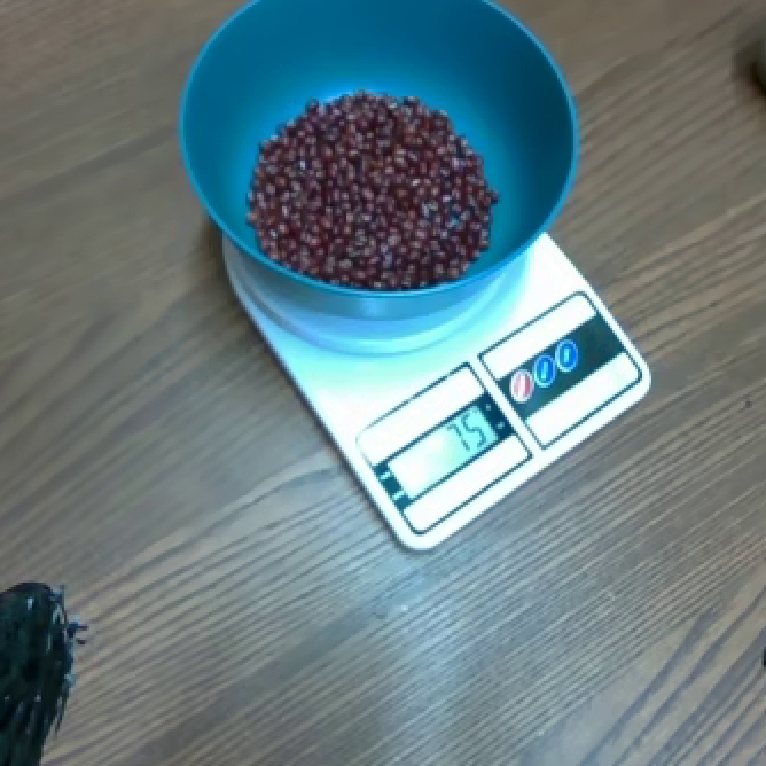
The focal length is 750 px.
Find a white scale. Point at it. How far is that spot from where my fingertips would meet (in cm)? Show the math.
Where the fingertips would meet: at (423, 628), depth ≈ 9.5 cm
White scale: at (457, 395), depth ≈ 35.6 cm
Ahead = object depth − fingertip depth = 35.6 − 9.5 = 26.1 cm
Right of the fingertips ≈ 1.3 cm
Down from the fingertips ≈ -1.9 cm
Straight-line distance = √(ahead² + right² + down²) = √(26.1² + 1.3² + (-1.9)²) = 26.2 cm
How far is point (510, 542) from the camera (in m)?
0.35
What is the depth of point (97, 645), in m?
0.32
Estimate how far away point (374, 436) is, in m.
0.34
